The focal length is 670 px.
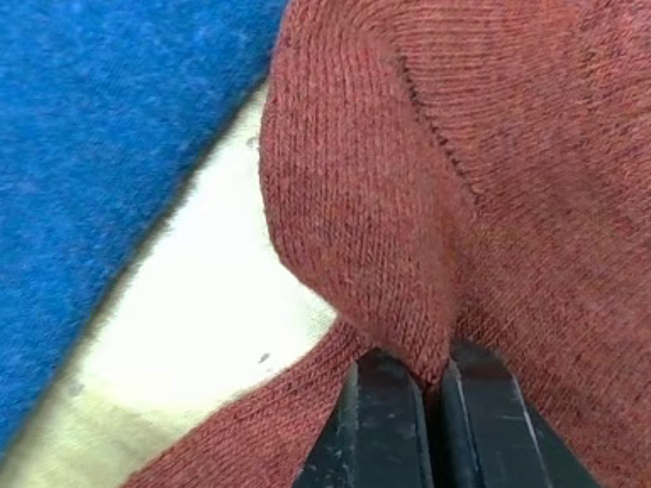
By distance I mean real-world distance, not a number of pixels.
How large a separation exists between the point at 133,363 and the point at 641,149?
9.0 centimetres

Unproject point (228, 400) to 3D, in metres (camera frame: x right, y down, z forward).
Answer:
(-0.017, 0.027, 0.113)

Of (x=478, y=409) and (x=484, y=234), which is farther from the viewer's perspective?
(x=484, y=234)

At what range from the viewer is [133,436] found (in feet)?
0.37

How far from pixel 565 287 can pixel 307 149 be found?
0.04 meters

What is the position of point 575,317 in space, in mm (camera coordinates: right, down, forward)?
(38, 11, 99)

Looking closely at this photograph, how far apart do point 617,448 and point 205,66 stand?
86mm

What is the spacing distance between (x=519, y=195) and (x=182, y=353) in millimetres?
62

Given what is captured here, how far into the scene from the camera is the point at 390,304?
0.278 ft

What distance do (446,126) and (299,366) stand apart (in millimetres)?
45

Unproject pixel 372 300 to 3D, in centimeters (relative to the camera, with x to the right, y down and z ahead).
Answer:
(0.6, 0.8, 8.5)

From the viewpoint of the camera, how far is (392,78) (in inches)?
3.81

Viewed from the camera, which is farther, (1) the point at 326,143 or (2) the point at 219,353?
(2) the point at 219,353

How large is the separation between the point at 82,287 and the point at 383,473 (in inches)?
2.59

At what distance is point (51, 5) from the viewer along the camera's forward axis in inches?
4.10

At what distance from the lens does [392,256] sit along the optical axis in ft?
0.28

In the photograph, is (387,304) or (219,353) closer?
(387,304)

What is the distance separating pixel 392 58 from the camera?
9.7 centimetres

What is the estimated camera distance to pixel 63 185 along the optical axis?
0.11 meters

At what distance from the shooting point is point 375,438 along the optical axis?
6.9 centimetres

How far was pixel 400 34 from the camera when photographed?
9.8 centimetres
